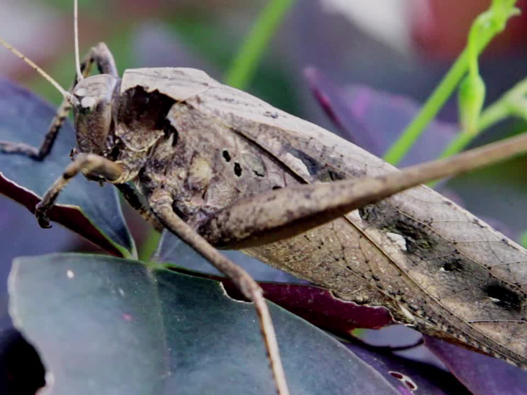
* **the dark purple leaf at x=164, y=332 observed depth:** 8 cm
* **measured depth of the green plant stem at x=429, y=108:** 11 cm
